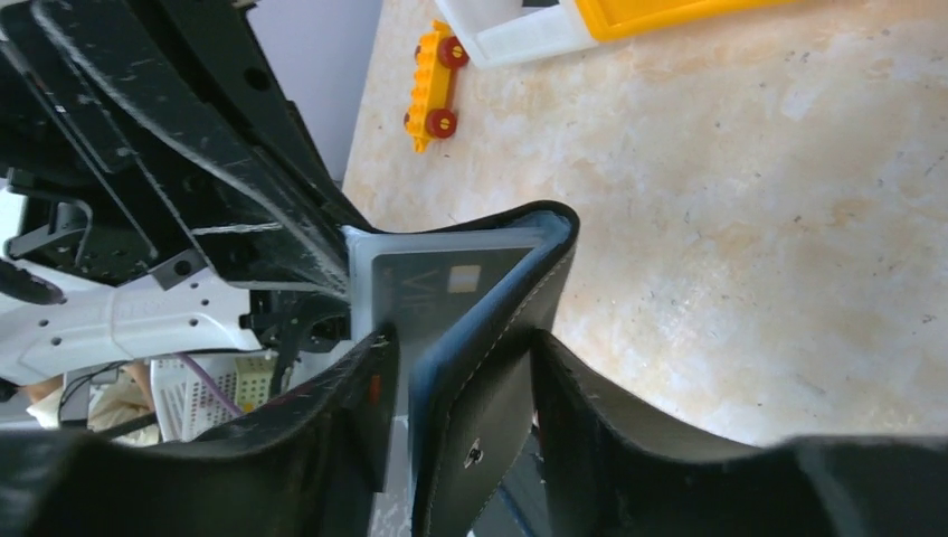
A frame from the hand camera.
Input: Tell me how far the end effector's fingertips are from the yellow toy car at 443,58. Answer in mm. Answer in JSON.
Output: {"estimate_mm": 361}
